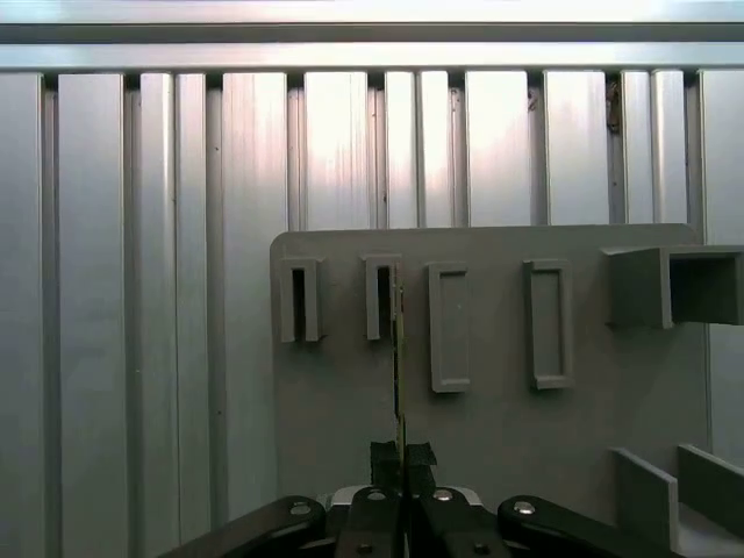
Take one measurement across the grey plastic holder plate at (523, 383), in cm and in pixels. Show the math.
Physical size: about 20.6 cm
Edges: (275, 380), (705, 371)
Apparent size = sqrt((705 - 275)^2 + (380 - 371)^2) = 430 px
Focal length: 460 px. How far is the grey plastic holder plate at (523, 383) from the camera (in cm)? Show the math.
Distance from the camera = focal length * physical size / apparent size = 460 * 20.6 / 430 = 22.0 cm
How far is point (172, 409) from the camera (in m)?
0.221
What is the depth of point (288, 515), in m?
0.100
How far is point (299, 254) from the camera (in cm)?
21.6
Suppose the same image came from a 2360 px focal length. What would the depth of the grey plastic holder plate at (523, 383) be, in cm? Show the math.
Distance from the camera = focal length * physical size / apparent size = 2360 * 20.6 / 430 = 113.1 cm
